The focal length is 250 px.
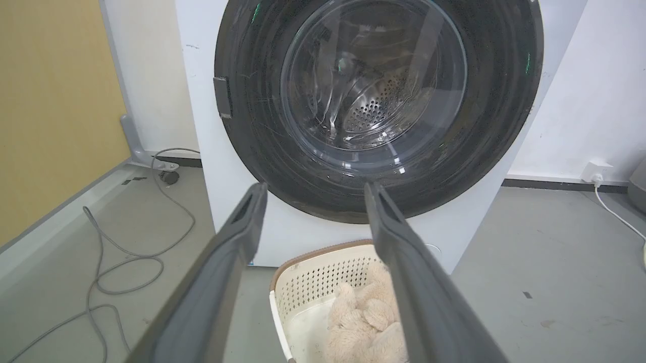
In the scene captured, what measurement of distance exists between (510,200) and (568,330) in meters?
0.57

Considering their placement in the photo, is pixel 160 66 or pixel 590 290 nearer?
pixel 590 290

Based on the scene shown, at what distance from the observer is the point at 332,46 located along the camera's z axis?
0.40 metres

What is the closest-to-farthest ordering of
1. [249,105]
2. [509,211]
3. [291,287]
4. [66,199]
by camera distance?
[249,105] < [291,287] < [66,199] < [509,211]

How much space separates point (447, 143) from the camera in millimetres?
445

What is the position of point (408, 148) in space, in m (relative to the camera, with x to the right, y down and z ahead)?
(0.174, -0.055, 0.494)

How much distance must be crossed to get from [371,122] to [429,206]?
20.1 cm

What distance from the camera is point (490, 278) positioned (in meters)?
0.69

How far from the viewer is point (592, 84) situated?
0.87m

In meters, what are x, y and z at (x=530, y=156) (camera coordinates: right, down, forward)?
(0.905, -0.087, 1.033)

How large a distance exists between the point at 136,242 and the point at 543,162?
5.211ft

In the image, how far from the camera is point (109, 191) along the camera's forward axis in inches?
35.74

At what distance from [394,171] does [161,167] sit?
0.94 m

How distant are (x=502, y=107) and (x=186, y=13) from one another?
504 millimetres

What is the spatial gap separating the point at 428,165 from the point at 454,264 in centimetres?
33.4

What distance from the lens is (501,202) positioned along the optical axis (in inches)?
39.43

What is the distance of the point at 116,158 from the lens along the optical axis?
35.41 inches

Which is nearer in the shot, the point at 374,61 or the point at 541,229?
the point at 374,61

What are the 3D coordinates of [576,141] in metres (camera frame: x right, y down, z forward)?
(1.087, -0.149, 0.995)

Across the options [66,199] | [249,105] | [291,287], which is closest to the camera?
[249,105]

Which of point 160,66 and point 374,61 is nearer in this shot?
point 374,61

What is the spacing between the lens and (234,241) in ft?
0.25

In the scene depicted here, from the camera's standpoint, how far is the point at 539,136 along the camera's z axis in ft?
3.23
